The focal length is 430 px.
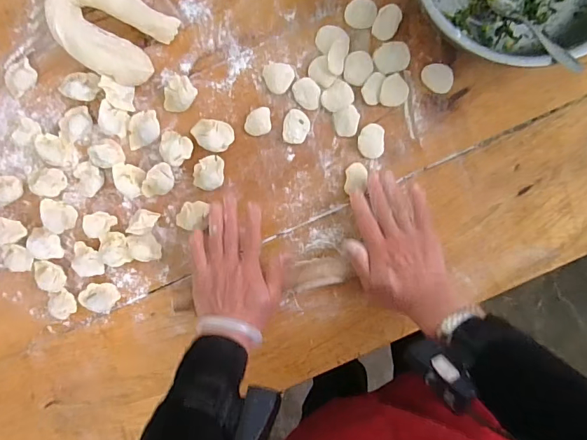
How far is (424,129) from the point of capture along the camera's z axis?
520 mm

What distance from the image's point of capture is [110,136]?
0.524 meters

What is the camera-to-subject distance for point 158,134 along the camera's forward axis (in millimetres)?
520

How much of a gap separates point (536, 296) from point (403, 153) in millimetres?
911

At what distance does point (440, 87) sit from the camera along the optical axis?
51.2 centimetres

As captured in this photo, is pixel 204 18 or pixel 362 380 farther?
pixel 362 380

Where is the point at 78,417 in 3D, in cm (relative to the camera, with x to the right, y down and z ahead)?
(-27.7, 25.4, 55.6)

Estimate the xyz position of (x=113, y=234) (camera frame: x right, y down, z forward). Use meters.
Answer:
(-0.224, 0.018, 0.537)

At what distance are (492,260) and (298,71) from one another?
32.9 cm

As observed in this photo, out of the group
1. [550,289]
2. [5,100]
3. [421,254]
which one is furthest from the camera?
[550,289]

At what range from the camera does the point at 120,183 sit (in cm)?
51.2

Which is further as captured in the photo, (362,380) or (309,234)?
(362,380)

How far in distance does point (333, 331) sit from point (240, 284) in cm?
14.0

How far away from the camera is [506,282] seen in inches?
20.99

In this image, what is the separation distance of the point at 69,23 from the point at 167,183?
0.210 m

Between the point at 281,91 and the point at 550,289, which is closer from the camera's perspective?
the point at 281,91

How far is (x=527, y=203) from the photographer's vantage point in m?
0.525

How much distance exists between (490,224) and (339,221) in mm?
185

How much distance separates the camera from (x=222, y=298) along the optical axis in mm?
485

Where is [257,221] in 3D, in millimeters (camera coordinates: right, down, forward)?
(-41, 2, 490)

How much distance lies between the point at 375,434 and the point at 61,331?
1.390 feet

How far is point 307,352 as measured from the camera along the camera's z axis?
0.544 metres

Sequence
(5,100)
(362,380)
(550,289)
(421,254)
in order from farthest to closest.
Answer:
(550,289) > (362,380) > (5,100) > (421,254)
